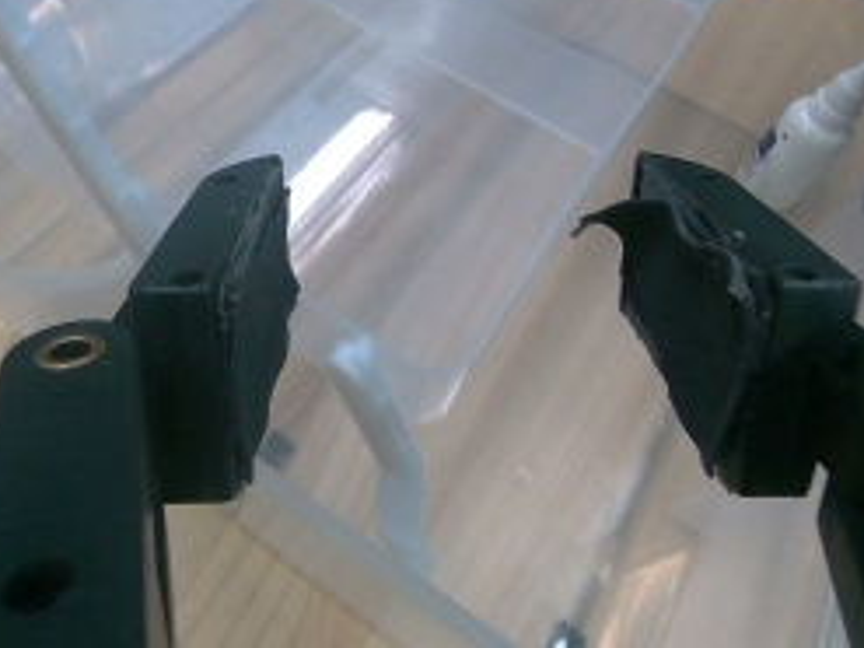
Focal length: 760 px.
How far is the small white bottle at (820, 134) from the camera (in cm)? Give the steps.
Physical span ≈ 3.1 cm
Edges: (786, 105), (842, 152)
Span in pixels = √((842 − 786)² + (152 − 105)²) = 73 px
Depth = focal length × physical span / span in pixels = 760 × 3.1 / 73 = 32.3 cm
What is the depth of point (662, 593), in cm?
26.6
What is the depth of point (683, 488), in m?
0.288
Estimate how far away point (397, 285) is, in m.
0.320
